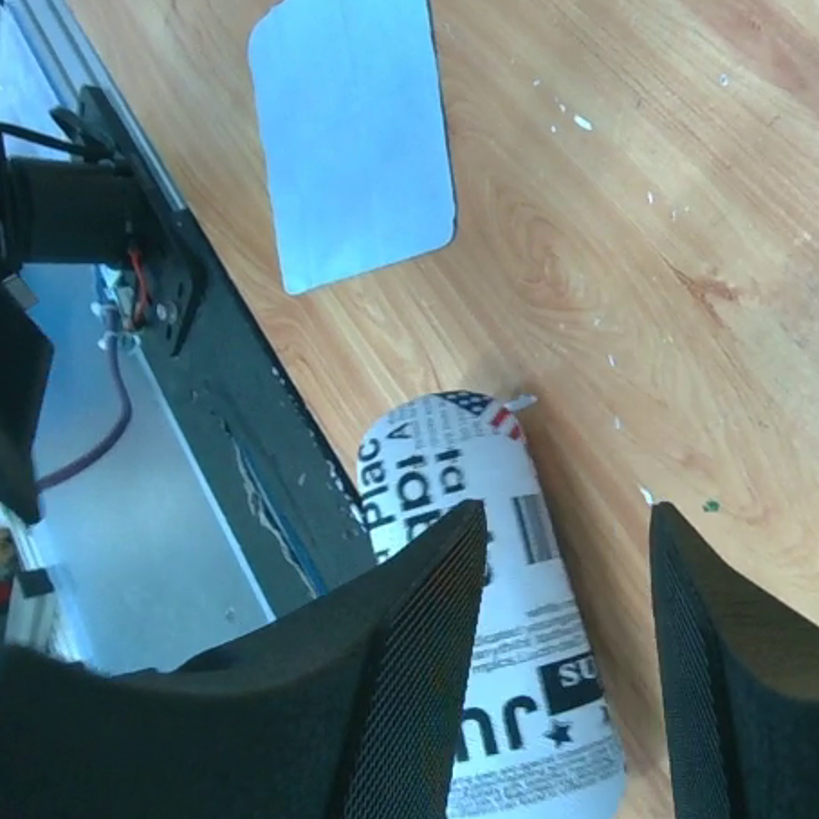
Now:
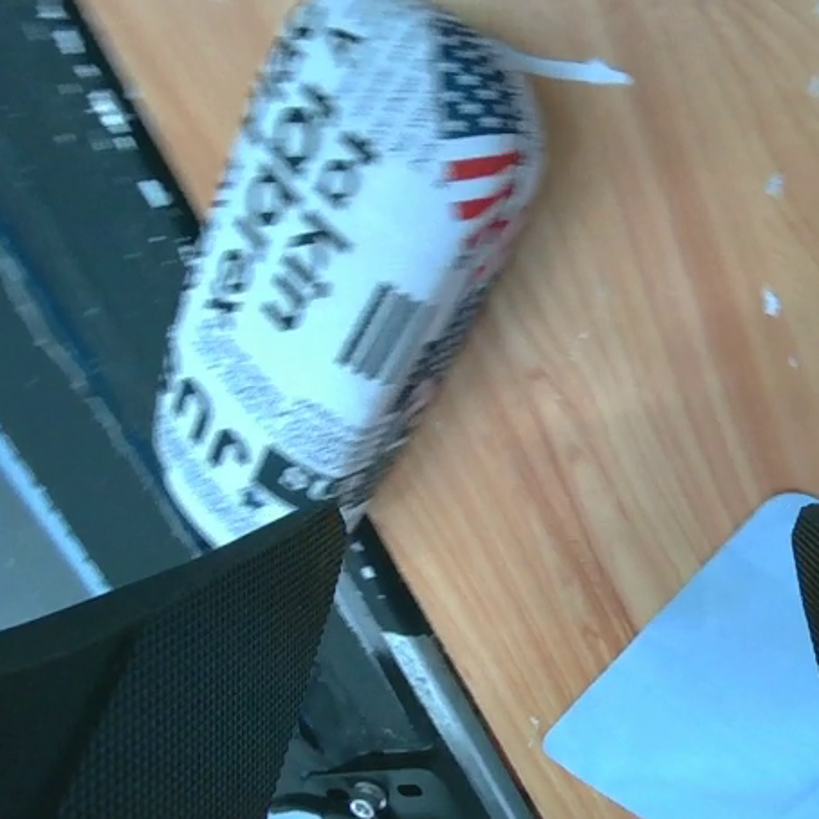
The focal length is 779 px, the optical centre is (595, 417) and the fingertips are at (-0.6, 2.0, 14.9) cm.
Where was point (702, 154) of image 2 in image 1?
[579, 422]
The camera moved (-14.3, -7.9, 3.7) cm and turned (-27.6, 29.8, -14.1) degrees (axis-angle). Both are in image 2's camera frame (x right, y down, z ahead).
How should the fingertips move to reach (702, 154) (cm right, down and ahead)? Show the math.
Match in image 1: (579, 422)
Lens distortion: small
Corrected for the turn = (579, 422) rotated by (27.6, -29.8, 14.1) degrees = (144, -96)
Shift in x = 144 - 702 = -558 px
Pixels from centre = 144 - 595 = -451 px
Depth = (focal length * move right - pixels from centre * move ahead) / shift = (779 * (-14.3) - (-451) * 3.7) / (-558) = (-11139.7 - (-1668.7)) / (-558) = -9471 / (-558) = 17.0 cm
Right of the camera = (x - centre x) * depth / focal length = (702 - 595) * 17.0 / 779 = 2.3 cm
Down from the camera = (y - centre y) * depth / focal length = (154 - 417) * 17.0 / 779 = -5.7 cm
From the fingertips = (right, down, depth) - fingertips = (2.3, -5.7, 17.0) - (-0.6, 2.0, 14.9) = (2.9, -7.7, 2.1) cm
Would the fingertips close on that exact spot? no
